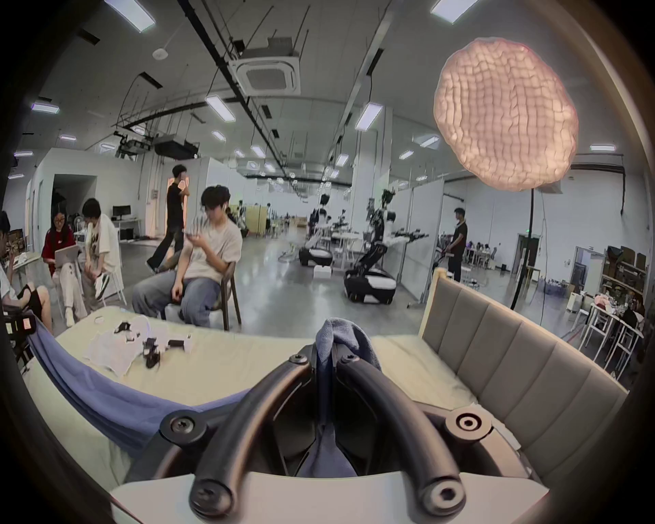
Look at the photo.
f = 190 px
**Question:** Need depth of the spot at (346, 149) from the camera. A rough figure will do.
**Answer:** 6.40 metres

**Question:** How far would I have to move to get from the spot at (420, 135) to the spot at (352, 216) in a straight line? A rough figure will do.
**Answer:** 4.32 metres

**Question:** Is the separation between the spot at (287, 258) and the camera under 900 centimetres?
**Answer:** yes

